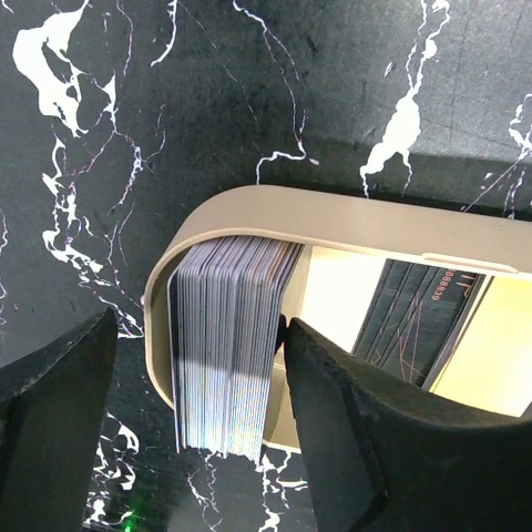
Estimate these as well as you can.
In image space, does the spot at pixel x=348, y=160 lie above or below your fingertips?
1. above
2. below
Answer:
1.
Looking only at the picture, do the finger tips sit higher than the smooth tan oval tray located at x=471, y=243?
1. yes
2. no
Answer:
2.
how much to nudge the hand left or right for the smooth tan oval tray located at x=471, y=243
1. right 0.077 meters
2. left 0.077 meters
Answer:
1.
